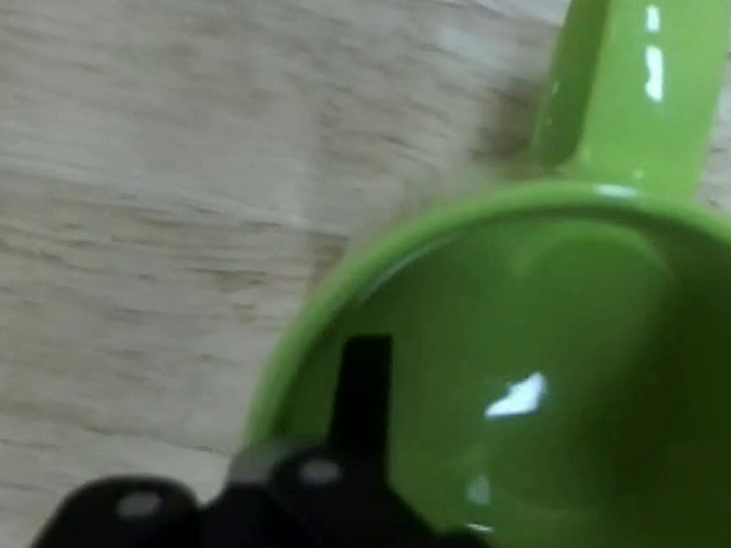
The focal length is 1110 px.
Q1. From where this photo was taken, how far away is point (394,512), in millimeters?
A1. 114

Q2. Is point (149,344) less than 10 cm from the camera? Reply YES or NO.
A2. NO

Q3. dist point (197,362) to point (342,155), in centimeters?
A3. 5.4

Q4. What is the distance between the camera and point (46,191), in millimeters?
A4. 234

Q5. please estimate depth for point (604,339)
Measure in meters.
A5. 0.219

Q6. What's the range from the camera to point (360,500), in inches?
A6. 4.6

